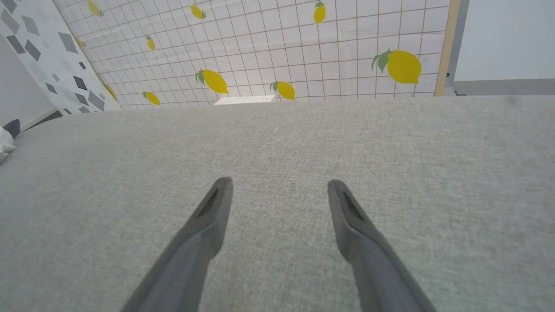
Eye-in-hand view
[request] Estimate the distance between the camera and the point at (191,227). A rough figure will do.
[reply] 0.08 m
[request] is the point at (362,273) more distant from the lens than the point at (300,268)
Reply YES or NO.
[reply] NO
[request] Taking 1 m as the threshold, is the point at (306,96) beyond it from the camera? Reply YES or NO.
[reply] NO
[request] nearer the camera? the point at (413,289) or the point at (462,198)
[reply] the point at (413,289)
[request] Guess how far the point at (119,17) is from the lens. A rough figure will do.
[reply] 0.82 m
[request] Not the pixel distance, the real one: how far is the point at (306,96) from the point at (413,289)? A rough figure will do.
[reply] 0.76 m
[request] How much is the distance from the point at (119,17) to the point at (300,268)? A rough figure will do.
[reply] 1.04 m
